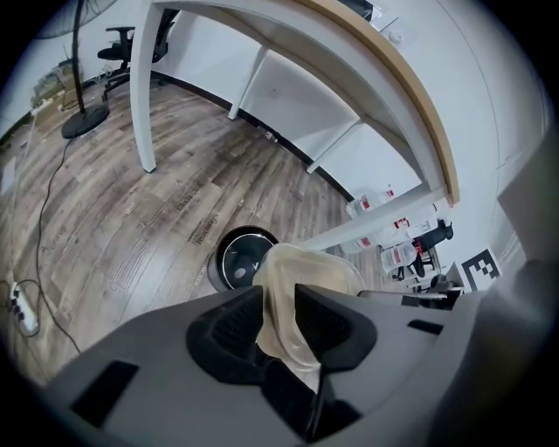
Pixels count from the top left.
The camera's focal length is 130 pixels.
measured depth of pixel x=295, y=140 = 1231 millimetres
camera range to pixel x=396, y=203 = 340 millimetres
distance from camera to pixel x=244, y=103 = 1026 millimetres
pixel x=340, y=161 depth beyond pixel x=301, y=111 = 266 millimetres
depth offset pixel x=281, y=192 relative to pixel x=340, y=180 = -458 millimetres
